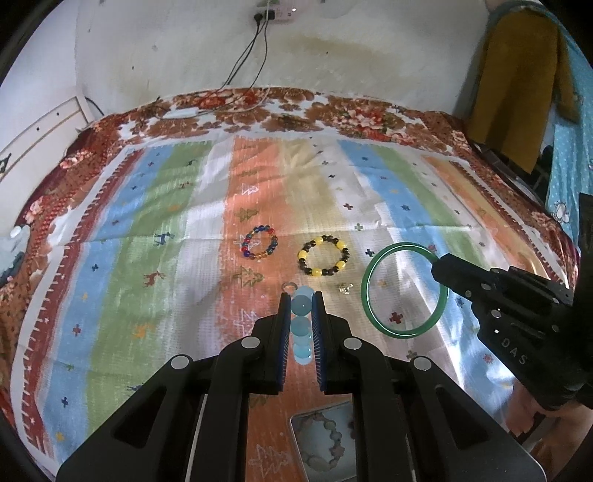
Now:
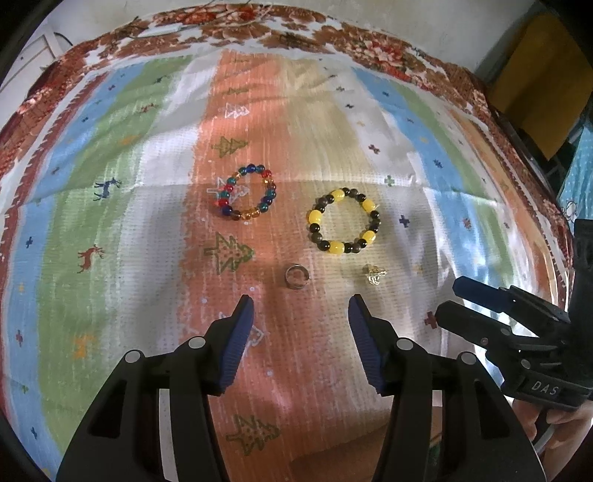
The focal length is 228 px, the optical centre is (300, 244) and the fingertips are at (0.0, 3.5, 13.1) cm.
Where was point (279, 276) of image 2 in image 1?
[280, 289]
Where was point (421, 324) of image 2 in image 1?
[387, 321]
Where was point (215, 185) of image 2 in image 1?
[238, 239]
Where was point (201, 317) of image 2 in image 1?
[230, 311]
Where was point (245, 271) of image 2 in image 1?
[258, 287]
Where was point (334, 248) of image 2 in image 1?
[315, 272]
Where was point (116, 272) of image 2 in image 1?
[174, 287]
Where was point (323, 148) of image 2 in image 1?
[309, 211]
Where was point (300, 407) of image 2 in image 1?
[292, 372]
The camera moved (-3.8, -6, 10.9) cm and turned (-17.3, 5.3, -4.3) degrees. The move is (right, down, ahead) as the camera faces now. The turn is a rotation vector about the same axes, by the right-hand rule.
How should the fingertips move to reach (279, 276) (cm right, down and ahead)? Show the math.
Match in image 1: (280, 289)
Lens distortion: small
Corrected for the turn = (280, 289) rotated by (17.3, -5.3, 4.3) degrees = (258, 217)
Shift in y = 217 - 276 = -59 px
Pixels from centre = 217 - 244 = -27 px
Depth = (focal length × move down - pixels from centre × move ahead) / shift = (228 × (-6) - (-27) × 10.9) / (-59) = (-1368 - (-294.3)) / (-59) = -1073.7 / (-59) = 18.2 cm
Right of the camera = (x - centre x) × depth / focal length = (279 - 300) × 18.2 / 228 = -1.7 cm
Down from the camera = (y - centre y) × depth / focal length = (276 - 244) × 18.2 / 228 = 2.6 cm
From the fingertips = (right, down, depth) - fingertips = (-1.7, 2.6, 18.2) - (0.0, 3.5, 13.1) = (-1.7, -0.9, 5.1) cm
If I closed now, would that point be between the fingertips? no
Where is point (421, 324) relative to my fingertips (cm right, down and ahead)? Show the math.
Match in image 1: (387, 321)
Lens distortion: noticeable, but triangulation still works here
Corrected for the turn = (387, 321) rotated by (17.3, -5.3, 4.3) degrees = (356, 253)
Shift in y = 253 - 324 = -71 px
Pixels from centre = 253 - 244 = 9 px
Depth = (focal length × move down - pixels from centre × move ahead) / shift = (228 × (-6) - 9 × 10.9) / (-71) = (-1368 - 98.1) / (-71) = -1466.1 / (-71) = 20.6 cm
Right of the camera ≈ 12.8 cm
Down from the camera ≈ 8.4 cm
From the fingertips = (right, down, depth) - fingertips = (12.8, 8.4, 20.6) - (0.0, 3.5, 13.1) = (12.8, 4.9, 7.5) cm
If I closed now, would that point be between the fingertips? no
